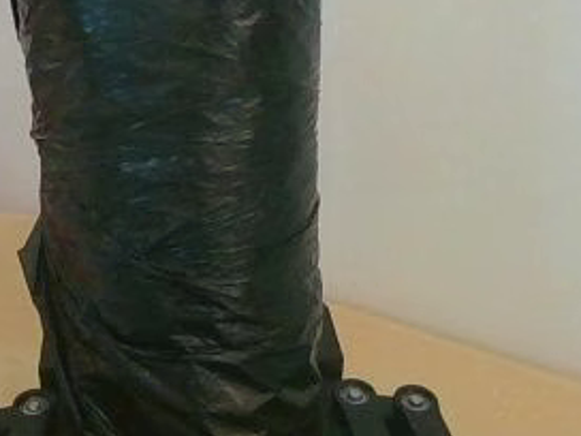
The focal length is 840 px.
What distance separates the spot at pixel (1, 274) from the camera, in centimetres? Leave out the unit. 35.5
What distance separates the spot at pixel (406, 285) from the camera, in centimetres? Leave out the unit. 35.5
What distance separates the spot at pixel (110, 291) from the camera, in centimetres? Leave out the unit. 12.5
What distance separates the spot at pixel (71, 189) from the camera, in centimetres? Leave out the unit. 12.0
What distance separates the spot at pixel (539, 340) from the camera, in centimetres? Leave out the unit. 35.7
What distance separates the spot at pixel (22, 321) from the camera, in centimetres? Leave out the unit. 36.7
